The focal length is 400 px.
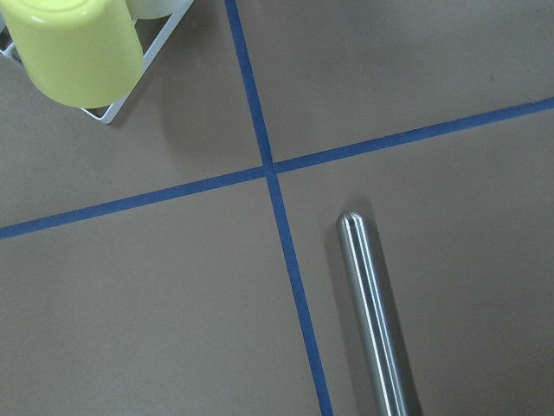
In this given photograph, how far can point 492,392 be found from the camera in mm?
337

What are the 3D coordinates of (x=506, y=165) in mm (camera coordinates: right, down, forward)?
(195, -39, 343)

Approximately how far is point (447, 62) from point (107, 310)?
362 mm

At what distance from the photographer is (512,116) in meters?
0.344

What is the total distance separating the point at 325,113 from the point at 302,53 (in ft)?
0.186

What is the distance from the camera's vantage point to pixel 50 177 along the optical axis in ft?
1.150

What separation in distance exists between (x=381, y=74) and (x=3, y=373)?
0.417 m

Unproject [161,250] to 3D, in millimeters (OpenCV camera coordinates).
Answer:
(-100, 34, 346)

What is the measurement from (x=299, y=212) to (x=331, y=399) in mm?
159

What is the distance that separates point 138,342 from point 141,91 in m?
0.217

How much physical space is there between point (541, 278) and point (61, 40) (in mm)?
388

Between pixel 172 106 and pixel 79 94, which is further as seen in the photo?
pixel 172 106

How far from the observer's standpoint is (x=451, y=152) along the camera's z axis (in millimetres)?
344

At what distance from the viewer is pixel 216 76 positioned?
1.149ft

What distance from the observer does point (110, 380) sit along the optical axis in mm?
344

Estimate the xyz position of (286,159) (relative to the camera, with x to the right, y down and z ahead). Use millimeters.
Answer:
(7, -43, 347)

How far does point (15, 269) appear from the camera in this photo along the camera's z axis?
348 millimetres

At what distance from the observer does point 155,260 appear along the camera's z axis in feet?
1.136

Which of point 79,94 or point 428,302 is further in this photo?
point 428,302

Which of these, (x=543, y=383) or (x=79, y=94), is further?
(x=543, y=383)

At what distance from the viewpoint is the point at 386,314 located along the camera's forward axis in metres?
0.332
